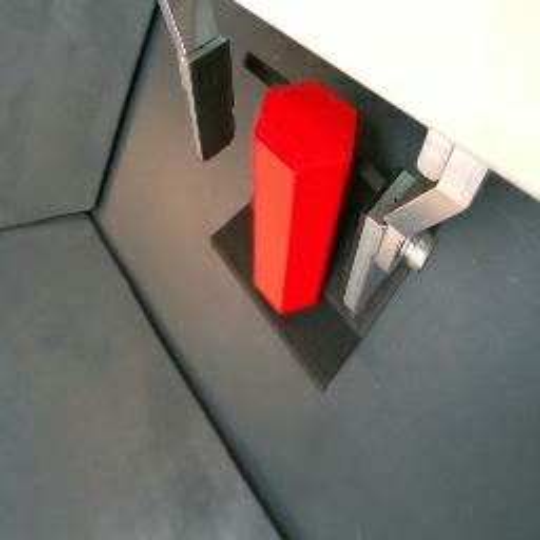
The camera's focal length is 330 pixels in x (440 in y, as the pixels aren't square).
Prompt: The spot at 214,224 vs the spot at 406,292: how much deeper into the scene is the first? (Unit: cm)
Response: 8.0

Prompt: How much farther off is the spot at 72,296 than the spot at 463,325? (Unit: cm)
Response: 15.2

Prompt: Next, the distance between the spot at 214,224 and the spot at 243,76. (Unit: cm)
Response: 9.7

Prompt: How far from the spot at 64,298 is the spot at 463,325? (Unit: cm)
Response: 37.2

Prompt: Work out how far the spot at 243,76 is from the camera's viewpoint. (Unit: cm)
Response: 26.9

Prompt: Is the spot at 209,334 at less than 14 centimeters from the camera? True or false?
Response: false

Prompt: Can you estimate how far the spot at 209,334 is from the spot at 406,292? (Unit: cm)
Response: 17.7

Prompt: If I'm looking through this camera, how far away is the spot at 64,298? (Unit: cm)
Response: 35.4

